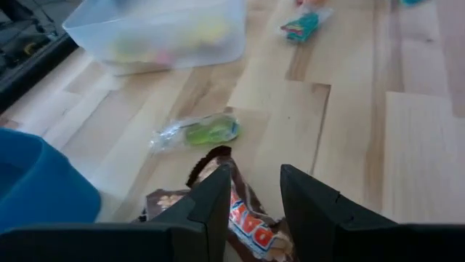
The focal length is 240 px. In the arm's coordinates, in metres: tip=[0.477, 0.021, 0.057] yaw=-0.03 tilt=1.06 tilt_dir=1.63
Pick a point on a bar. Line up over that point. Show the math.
Bar: at (250, 223)
Going straight down, the gripper lands at: (261, 206)
Gap right in the image: about -0.007 m
Gap up in the image: about -0.011 m
Image right, in the arm's axes = (cos(yaw), sin(yaw)) = (cos(-0.03), sin(-0.03)) = (1.000, -0.030)
Image up, in the arm's axes = (-sin(yaw), cos(yaw)) = (0.030, 1.000)
Move = gap right * image right + gap up * image up = -0.007 * (1.000, -0.030) + (-0.011) * (0.030, 1.000) = (-0.007, -0.011) m
Goal = tip + move = (0.477, 0.021) + (-0.007, -0.011) = (0.470, 0.010) m
Distance to move = sqrt((-0.007)^2 + (-0.011)^2) = 0.013 m
Lined up to begin with (within 0.02 m)? 0.013 < 0.02, so yes
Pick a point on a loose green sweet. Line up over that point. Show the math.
Loose green sweet: at (200, 132)
Going straight down, the gripper lands at: (261, 206)
Gap right in the image: about -0.047 m
Gap up in the image: about 0.073 m
Image right, in the arm's axes = (cos(yaw), sin(yaw)) = (cos(-0.03), sin(-0.03)) = (1.000, -0.030)
Image up, in the arm's axes = (-sin(yaw), cos(yaw)) = (0.030, 1.000)
Move = gap right * image right + gap up * image up = -0.047 * (1.000, -0.030) + 0.073 * (0.030, 1.000) = (-0.045, 0.074) m
Goal = tip + move = (0.477, 0.021) + (-0.045, 0.074) = (0.432, 0.095) m
Distance to move = sqrt((-0.045)^2 + 0.074^2) = 0.087 m
Lined up to begin with (within 0.02 m)? 0.087 >= 0.02, so no
